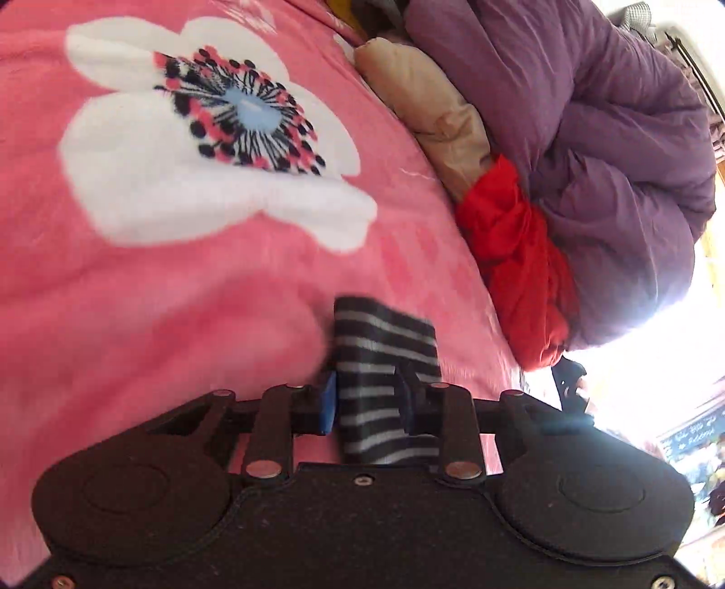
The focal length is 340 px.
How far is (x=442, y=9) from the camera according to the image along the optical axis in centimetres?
36.6

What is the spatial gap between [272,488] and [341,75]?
0.395 m

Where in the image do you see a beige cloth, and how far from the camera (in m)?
(430, 104), 0.412 m

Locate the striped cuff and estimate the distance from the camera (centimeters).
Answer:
[380, 335], 15.7 centimeters

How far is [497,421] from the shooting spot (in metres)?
0.085

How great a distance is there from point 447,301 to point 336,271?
0.529ft

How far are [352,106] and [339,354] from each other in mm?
276

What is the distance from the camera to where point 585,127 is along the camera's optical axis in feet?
1.523

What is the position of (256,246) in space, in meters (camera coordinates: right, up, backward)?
(-0.046, 0.019, -0.138)

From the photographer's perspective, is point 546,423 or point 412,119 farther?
point 412,119

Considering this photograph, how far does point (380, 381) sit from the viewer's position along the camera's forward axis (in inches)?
5.78

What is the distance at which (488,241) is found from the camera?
0.450 metres

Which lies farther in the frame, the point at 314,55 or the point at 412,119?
the point at 412,119

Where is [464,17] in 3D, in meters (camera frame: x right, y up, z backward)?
(0.147, 0.404, -0.360)

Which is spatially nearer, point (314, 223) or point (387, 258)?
point (314, 223)

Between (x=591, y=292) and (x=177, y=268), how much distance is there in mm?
583

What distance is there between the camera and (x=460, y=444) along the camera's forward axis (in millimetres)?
68

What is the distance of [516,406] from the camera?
0.082 metres

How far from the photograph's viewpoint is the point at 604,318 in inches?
18.70
